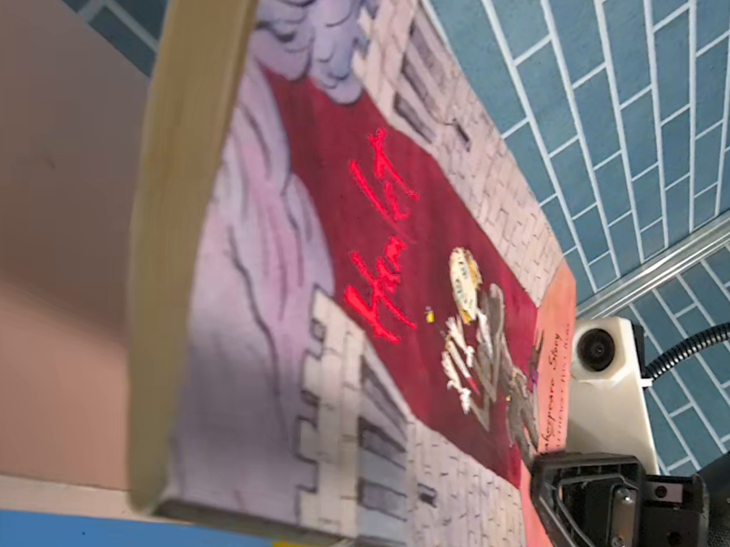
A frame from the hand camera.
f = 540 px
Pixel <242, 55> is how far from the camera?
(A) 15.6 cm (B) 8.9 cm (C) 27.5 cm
B
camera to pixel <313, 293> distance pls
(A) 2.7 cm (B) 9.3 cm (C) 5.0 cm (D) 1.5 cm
B
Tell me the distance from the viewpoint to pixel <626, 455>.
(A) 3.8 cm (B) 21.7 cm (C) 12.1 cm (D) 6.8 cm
B
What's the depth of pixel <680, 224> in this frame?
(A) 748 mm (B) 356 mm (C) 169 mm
A
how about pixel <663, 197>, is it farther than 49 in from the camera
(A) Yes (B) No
B
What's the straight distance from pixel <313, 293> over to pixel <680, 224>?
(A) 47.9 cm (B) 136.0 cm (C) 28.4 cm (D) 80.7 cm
D
